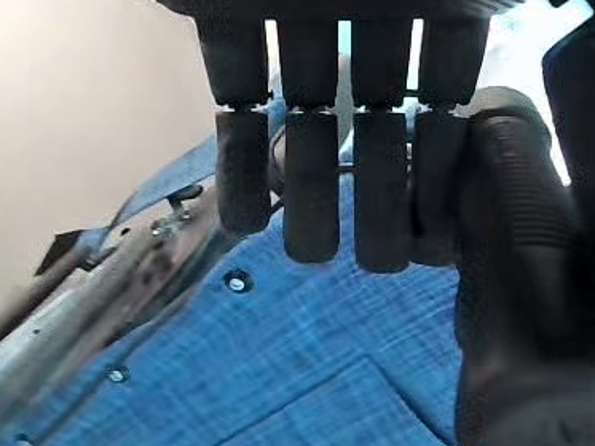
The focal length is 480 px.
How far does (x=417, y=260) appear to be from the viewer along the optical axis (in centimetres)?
10.7

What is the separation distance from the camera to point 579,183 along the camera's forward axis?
6.9 cm

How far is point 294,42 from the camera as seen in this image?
10.0 cm

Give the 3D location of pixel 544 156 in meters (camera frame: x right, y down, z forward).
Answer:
(0.047, -0.012, 0.086)

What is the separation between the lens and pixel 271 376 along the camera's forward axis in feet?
0.935

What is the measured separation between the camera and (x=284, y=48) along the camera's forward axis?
0.335ft

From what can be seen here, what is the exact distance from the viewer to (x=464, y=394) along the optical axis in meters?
0.065

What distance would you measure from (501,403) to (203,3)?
3.00 inches

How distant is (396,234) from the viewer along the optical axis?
0.105 metres

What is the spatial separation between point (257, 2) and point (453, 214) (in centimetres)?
5.7

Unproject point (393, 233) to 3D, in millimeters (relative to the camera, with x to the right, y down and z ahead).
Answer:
(21, 2, 105)

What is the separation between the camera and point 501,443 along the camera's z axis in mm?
61

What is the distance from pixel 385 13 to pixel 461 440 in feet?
0.229

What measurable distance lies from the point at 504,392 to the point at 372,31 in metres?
0.071

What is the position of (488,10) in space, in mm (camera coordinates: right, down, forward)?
(33, -37, 78)

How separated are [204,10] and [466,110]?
0.193 feet

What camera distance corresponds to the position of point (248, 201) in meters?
0.122

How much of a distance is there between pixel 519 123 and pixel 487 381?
0.060 meters
